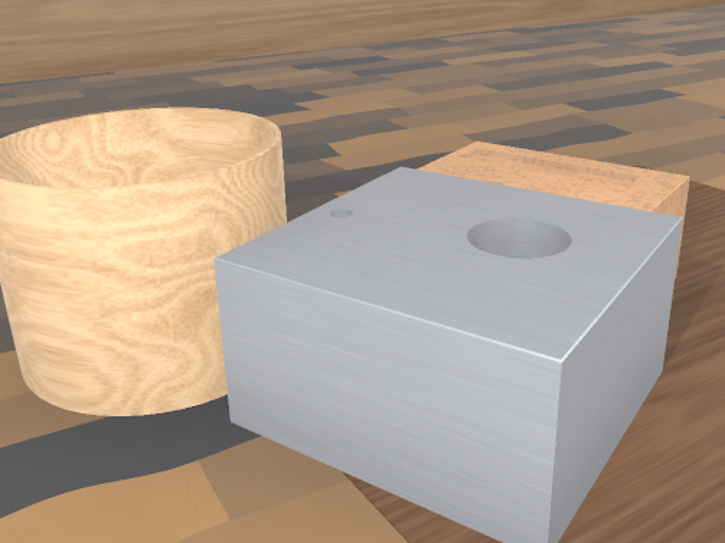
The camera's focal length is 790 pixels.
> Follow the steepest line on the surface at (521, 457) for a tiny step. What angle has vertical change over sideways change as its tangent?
90°.
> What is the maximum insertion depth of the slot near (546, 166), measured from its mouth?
3mm.
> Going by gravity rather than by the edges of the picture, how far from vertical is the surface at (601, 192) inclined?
88°.
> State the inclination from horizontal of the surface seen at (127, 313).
89°.
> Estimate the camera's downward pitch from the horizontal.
25°.
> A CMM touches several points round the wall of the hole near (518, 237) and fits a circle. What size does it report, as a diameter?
34mm.
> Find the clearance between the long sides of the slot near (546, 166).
18mm.
